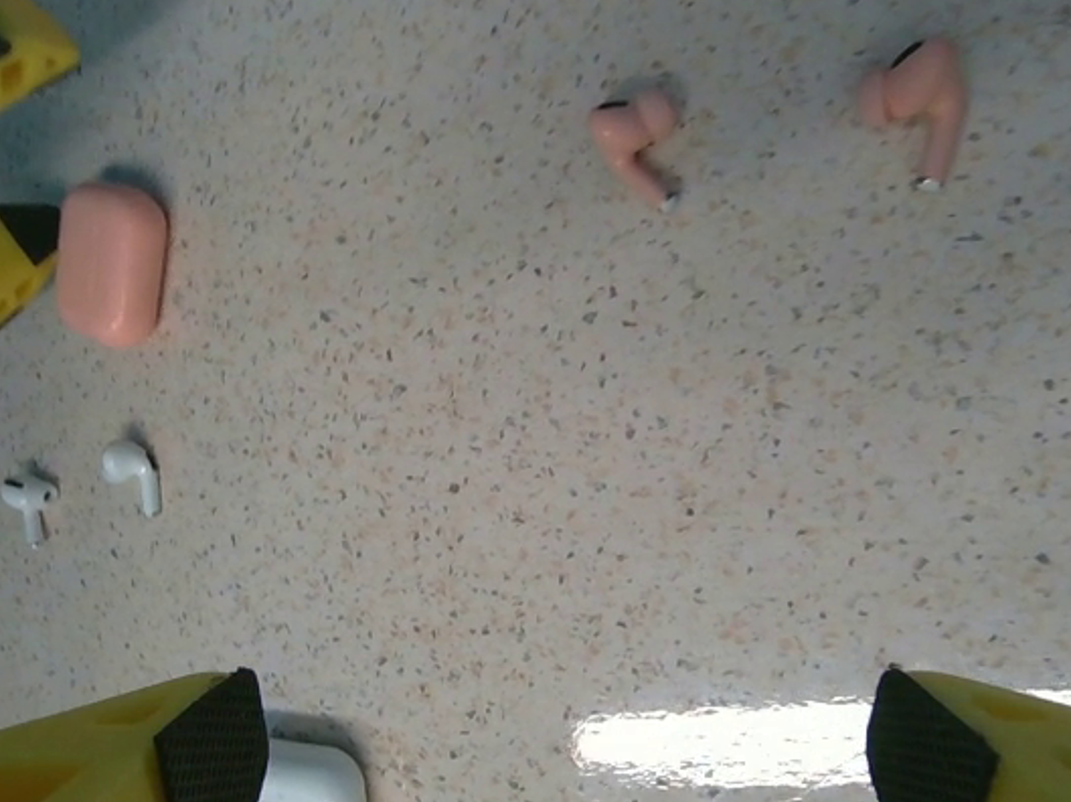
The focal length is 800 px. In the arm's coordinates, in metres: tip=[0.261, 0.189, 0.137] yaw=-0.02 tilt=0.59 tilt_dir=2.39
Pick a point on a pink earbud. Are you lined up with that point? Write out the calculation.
Pink earbud: at (922, 82)
Spot straight below the gripper: (779, 515)
Error right in the image ≈ 0.032 m
Error up in the image ≈ 0.101 m
Image right, in the arm's axes = (cos(yaw), sin(yaw)) = (cos(-0.02), sin(-0.02)) = (1.000, -0.020)
Image up, in the arm's axes = (-sin(yaw), cos(yaw)) = (0.020, 1.000)
Move = error right × image right + error up × image up = 0.032 × (1.000, -0.020) + 0.101 × (0.020, 1.000) = (0.034, 0.100) m
Goal = tip + move = (0.261, 0.189) + (0.034, 0.100) = (0.295, 0.289) m
Distance to move = √(0.034² + 0.100²) = 0.106 m
Lined up (within 0.02 m)? 0.106 ≥ 0.02, so no
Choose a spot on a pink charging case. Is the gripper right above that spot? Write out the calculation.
Pink charging case: at (112, 250)
Spot straight below the gripper: (779, 515)
Error right in the image ≈ -0.236 m
Error up in the image ≈ 0.082 m
Image right, in the arm's axes = (cos(yaw), sin(yaw)) = (cos(-0.02), sin(-0.02)) = (1.000, -0.020)
Image up, in the arm's axes = (-sin(yaw), cos(yaw)) = (0.020, 1.000)
Move = error right × image right + error up × image up = -0.236 × (1.000, -0.020) + 0.082 × (0.020, 1.000) = (-0.234, 0.087) m
Goal = tip + move = (0.261, 0.189) + (-0.234, 0.087) = (0.027, 0.276) m
Distance to move = √((-0.234)² + 0.087²) = 0.250 m
Lined up (within 0.02 m)? 0.250 ≥ 0.02, so no
